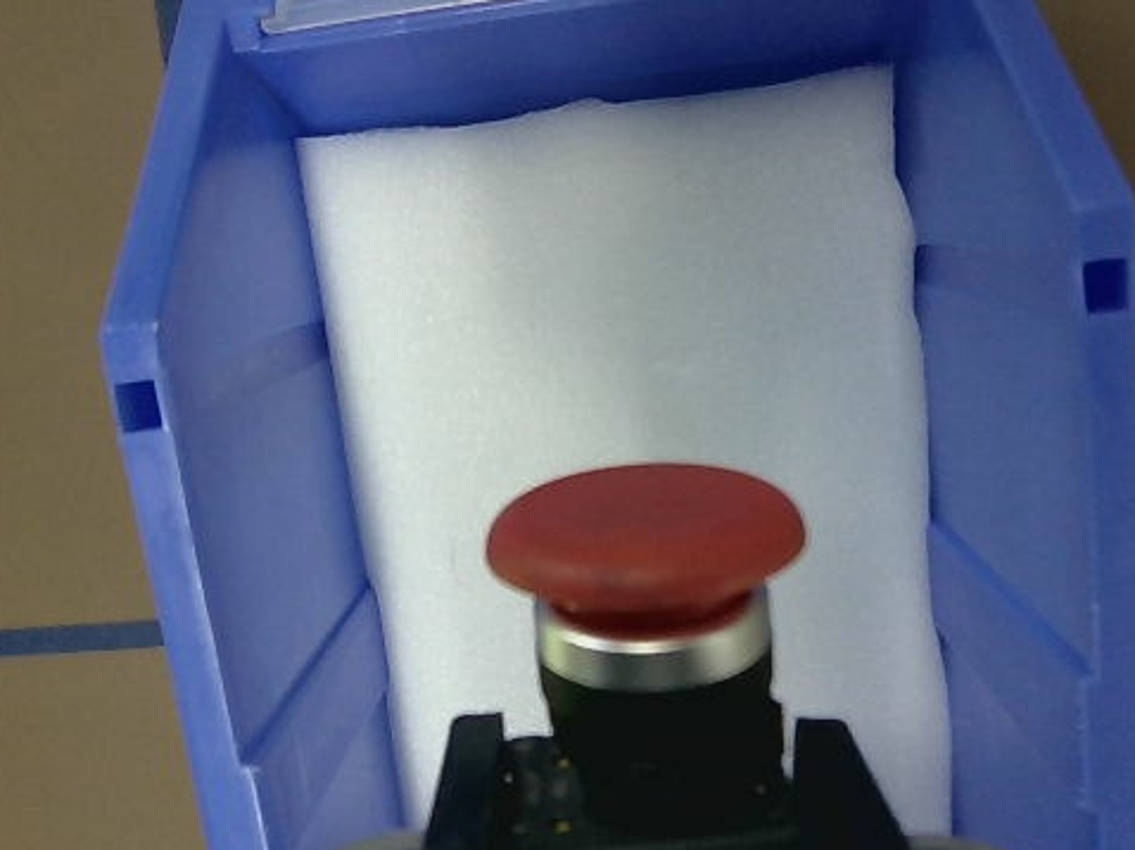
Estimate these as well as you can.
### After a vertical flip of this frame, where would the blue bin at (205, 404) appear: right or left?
Left.

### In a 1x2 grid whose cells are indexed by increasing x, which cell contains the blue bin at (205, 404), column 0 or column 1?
Column 0.

